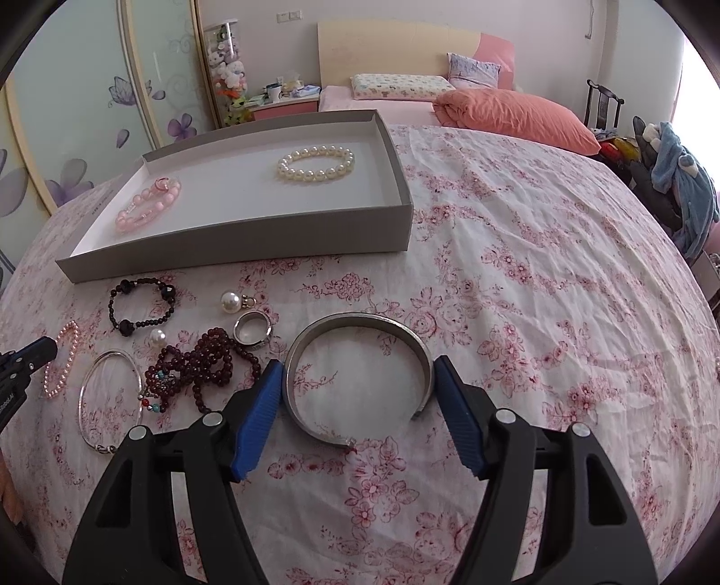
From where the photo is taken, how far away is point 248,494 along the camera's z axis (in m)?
0.087

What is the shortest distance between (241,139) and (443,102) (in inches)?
47.48

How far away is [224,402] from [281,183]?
0.182 m

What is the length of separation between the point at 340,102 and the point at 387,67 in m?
0.602

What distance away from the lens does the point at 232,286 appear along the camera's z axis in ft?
0.509

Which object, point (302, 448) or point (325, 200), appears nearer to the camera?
point (302, 448)

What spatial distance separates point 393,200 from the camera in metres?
0.185

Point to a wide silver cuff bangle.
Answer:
[360,322]

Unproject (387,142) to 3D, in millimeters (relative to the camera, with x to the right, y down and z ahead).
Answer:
(24, -127, 212)

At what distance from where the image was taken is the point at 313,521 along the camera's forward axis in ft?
0.267

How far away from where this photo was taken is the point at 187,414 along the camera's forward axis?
10.7cm

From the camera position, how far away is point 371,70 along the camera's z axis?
1492 mm

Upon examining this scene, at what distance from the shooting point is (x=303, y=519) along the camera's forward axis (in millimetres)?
81

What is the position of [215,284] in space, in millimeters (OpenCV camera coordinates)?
(-90, -5, 157)

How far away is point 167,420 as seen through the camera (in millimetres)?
104

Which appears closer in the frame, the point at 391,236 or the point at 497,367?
the point at 497,367

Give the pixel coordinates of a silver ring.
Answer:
[252,332]

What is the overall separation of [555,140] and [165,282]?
1.270 meters

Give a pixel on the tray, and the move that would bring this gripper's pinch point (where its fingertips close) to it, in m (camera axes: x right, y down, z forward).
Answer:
[252,240], offset (-0.063, -0.066, 0.021)

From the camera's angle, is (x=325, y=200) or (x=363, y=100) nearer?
(x=325, y=200)
